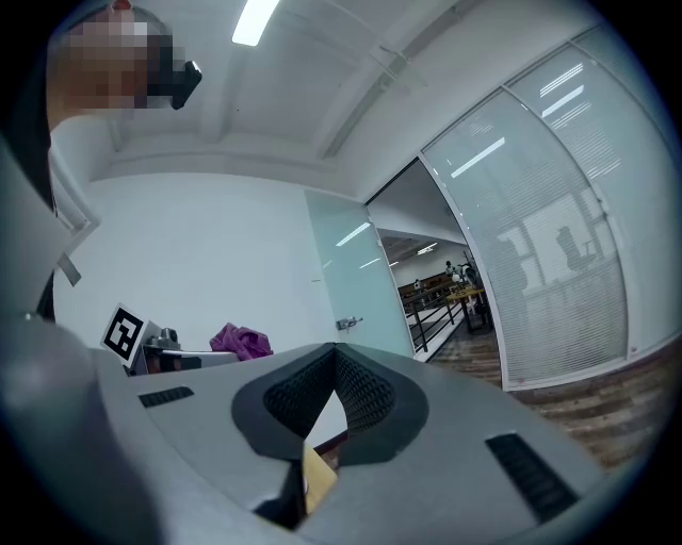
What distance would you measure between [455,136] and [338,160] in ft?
5.938

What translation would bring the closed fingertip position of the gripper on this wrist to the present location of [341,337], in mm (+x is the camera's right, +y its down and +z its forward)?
(31, 509, 1128)

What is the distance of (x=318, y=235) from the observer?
1483mm

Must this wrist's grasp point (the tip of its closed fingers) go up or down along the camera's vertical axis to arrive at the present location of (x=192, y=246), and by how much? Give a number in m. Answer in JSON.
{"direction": "up", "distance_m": 0.207}

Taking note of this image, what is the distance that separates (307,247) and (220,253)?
0.703m

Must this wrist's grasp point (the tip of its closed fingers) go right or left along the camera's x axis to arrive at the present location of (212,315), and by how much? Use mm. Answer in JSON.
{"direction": "left", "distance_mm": 796}

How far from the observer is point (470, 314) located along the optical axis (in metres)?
3.227

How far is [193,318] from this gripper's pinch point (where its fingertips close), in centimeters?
115.8

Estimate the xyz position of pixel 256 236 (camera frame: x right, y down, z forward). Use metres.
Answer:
(-0.656, -0.250, 1.197)

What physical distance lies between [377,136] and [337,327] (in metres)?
2.276

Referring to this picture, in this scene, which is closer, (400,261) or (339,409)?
(339,409)

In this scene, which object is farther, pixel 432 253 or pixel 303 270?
pixel 432 253

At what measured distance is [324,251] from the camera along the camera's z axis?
4.797 ft

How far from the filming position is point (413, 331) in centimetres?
266.9

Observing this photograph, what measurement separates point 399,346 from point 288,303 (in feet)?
3.862

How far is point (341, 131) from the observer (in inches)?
79.40

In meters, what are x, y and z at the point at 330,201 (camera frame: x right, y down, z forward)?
(-0.086, -0.748, 1.737)

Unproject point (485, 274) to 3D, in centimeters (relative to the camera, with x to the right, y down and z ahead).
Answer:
(117.7, 4.8, 103.3)

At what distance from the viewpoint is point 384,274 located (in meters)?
1.755

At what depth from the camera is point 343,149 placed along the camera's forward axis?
2.244 m

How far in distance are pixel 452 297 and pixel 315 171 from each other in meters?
3.050

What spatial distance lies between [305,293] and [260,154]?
6.087 feet

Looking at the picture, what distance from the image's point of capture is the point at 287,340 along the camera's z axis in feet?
3.437

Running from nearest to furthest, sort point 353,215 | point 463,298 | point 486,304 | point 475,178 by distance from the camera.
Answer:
point 475,178 < point 353,215 < point 486,304 < point 463,298

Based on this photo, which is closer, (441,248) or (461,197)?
(461,197)

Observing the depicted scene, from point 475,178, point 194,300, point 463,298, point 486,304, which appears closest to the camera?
point 194,300

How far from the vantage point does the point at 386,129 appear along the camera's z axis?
1.592 metres
